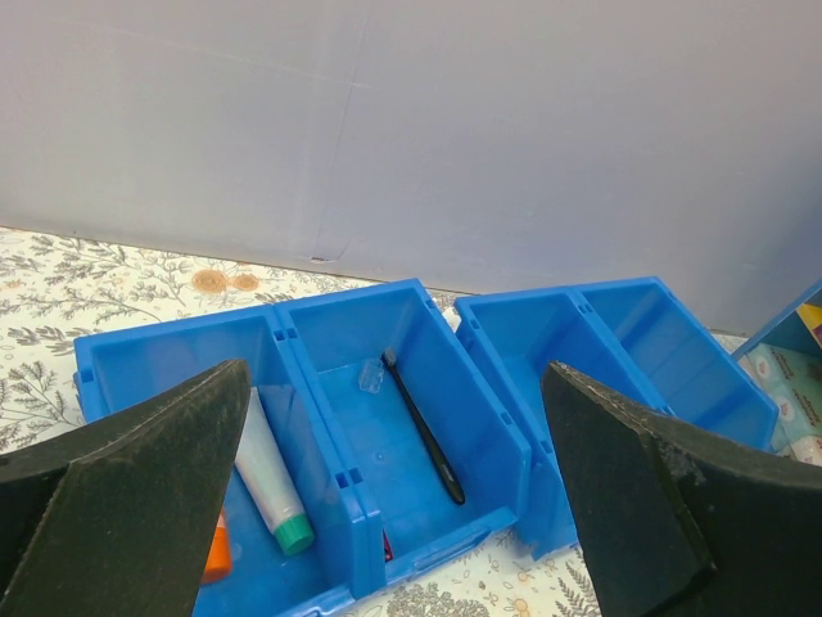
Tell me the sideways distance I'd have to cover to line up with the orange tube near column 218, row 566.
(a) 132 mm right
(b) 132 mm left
b
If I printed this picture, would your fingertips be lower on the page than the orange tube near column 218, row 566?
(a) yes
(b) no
b
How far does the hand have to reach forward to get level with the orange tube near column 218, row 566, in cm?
0.9 cm.
